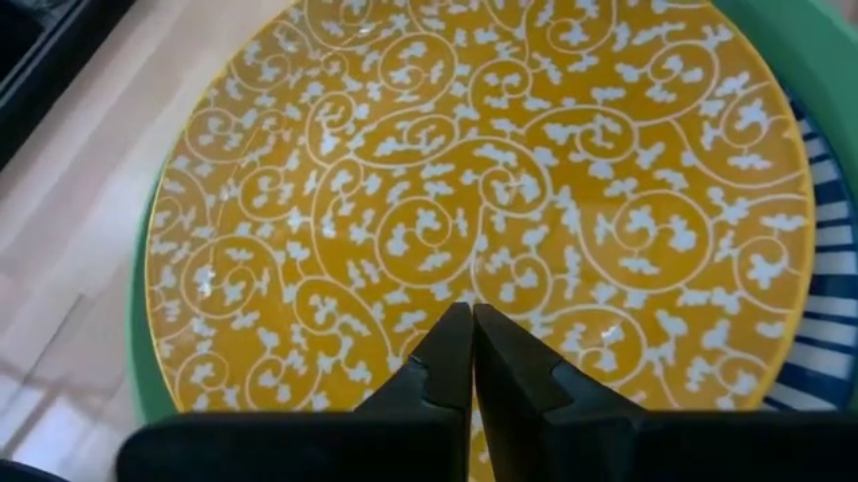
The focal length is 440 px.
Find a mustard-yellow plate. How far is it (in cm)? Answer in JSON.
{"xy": [468, 174], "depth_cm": 15.3}
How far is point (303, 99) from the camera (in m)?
0.180
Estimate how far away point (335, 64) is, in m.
0.181
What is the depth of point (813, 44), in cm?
12.7
